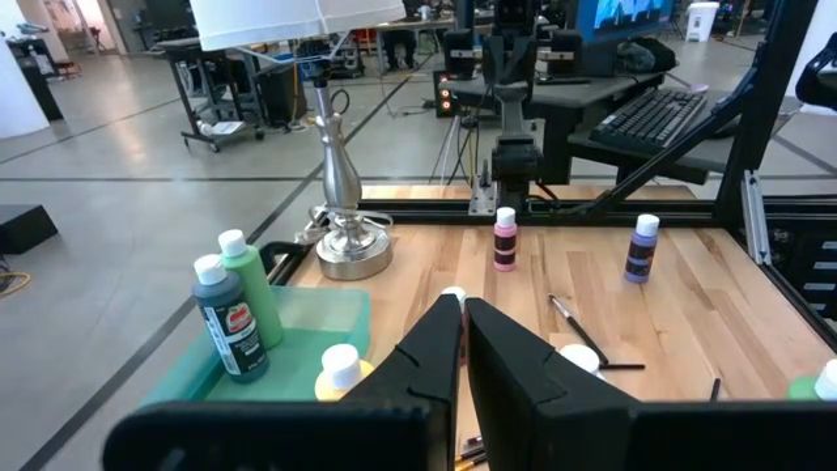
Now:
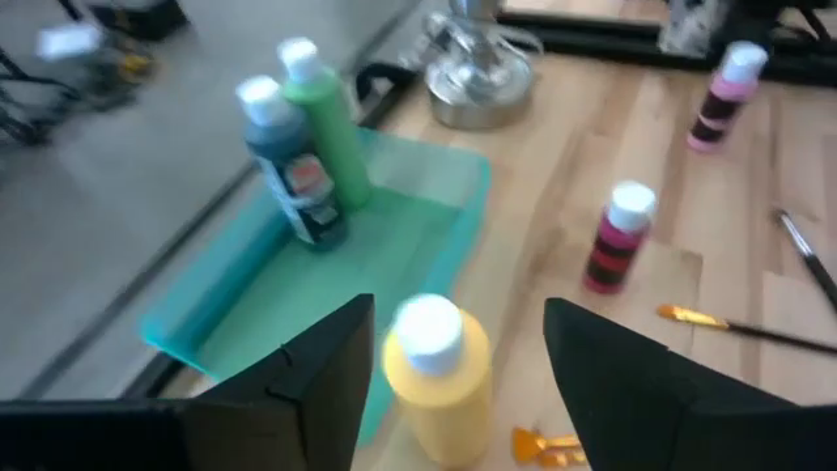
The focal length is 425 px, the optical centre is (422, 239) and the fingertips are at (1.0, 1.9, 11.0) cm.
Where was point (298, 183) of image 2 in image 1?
[233, 323]
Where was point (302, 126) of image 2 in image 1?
[238, 282]
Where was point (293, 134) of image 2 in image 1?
[230, 288]
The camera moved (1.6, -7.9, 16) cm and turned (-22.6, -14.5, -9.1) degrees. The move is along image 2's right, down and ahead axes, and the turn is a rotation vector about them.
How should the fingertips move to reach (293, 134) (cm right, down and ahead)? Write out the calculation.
Match in image 1: (230, 288)
Lens distortion: small
Without the rotation = (230, 288) rotated by (22.6, 14.5, 9.1) degrees = (352, 97)
Parallax in x = 352 - 293 = 59 px
Pixels from centre = 352 - 422 = -70 px
Depth = (focal length × move right - pixels from centre × move ahead) / parallax = (425 × 1.6 - (-70) × 16) / 59 = (680 - (-1120)) / 59 = 1800 / 59 = 30.5 cm
Right of the camera = (x - centre x) × depth / focal length = (293 - 422) × 30.5 / 425 = -9.3 cm
Down from the camera = (y - centre y) × depth / focal length = (134 - 239) × 30.5 / 425 = -7.5 cm
Offset = (right, down, depth) - fingertips = (-9.3, -7.5, 30.5) - (1.0, 1.9, 11.0) = (-10.3, -9.4, 19.5) cm
Is that point where the fingertips would close? no
